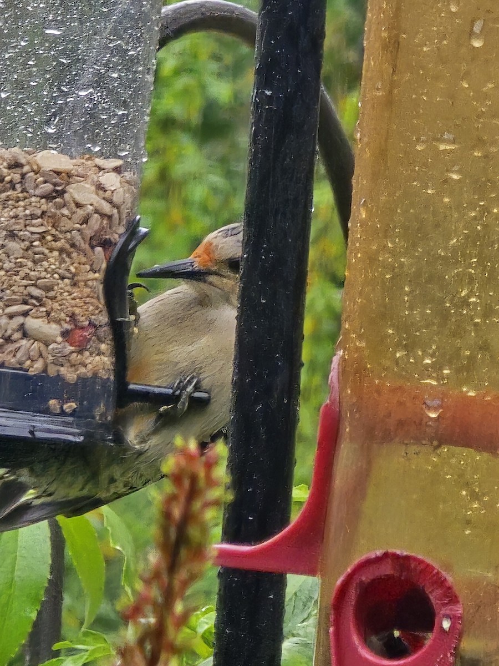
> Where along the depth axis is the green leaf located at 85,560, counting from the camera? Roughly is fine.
about 66 cm
